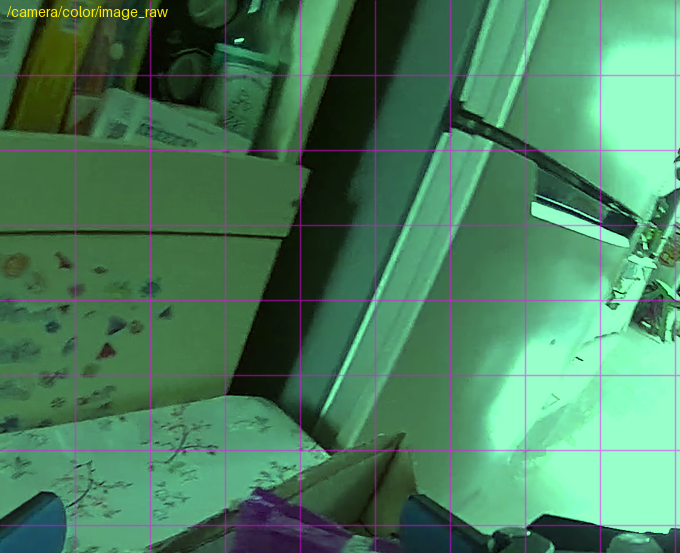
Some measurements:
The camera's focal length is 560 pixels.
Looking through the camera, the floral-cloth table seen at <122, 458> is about 34.4 cm away.
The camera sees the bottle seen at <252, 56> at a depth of 37.9 cm.
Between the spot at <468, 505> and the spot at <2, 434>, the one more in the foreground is the spot at <2, 434>.
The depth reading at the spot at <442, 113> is 42.5 cm.
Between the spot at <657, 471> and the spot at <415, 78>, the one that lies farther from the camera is the spot at <657, 471>.
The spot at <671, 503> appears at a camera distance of 162.5 cm.
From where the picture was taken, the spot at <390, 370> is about 44.6 cm away.
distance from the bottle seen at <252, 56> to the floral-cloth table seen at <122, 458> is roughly 30.2 cm
